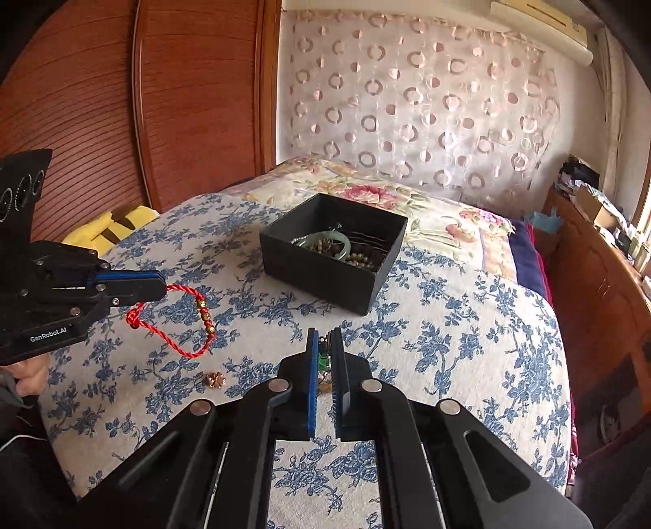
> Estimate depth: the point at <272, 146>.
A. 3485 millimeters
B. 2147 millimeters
B
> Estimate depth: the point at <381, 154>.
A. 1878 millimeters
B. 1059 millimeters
A
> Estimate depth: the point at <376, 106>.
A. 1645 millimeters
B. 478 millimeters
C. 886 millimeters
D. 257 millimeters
A
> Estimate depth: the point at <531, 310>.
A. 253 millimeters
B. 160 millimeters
A
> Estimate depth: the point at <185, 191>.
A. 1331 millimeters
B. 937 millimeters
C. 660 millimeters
B
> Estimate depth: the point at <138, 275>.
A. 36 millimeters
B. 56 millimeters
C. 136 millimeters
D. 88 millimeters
C
